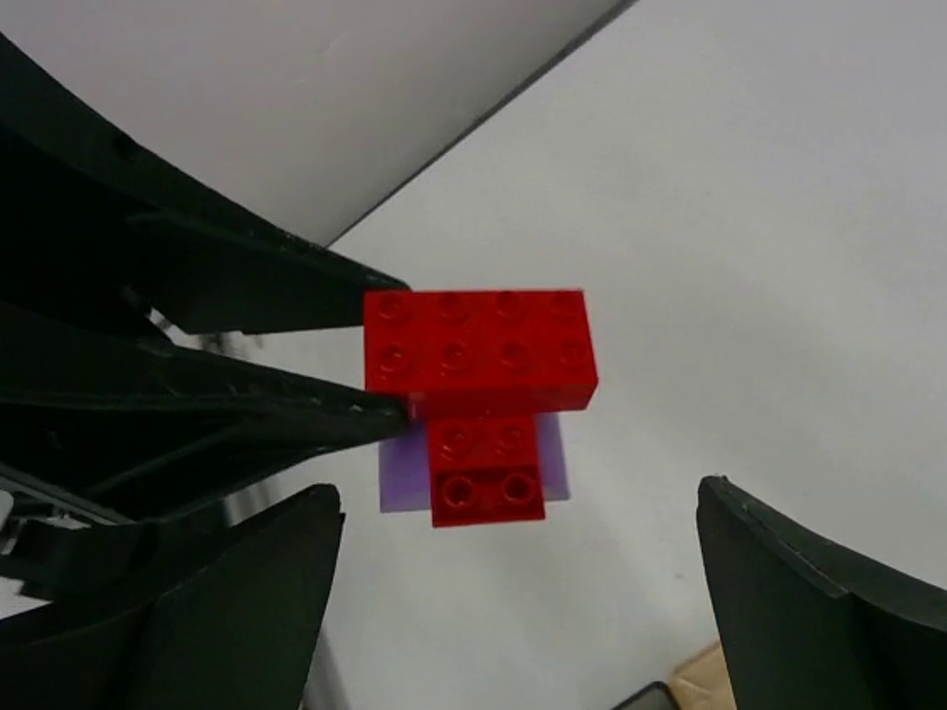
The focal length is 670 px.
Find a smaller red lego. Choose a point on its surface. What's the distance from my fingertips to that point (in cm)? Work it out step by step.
Where the fingertips would meet: pixel (518, 494), depth ≈ 14.9 cm
Smaller red lego: pixel (483, 458), depth ≈ 18.5 cm
Ahead = object depth - fingertip depth = 18.5 - 14.9 = 3.6 cm
Right of the fingertips ≈ -1.1 cm
Down from the fingertips ≈ -0.5 cm
Total distance = √(ahead² + right² + down²) = √(3.6² + (-1.1)² + (-0.5)²) = 3.8 cm
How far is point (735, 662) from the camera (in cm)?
12.2
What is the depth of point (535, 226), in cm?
53.5
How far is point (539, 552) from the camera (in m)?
0.405
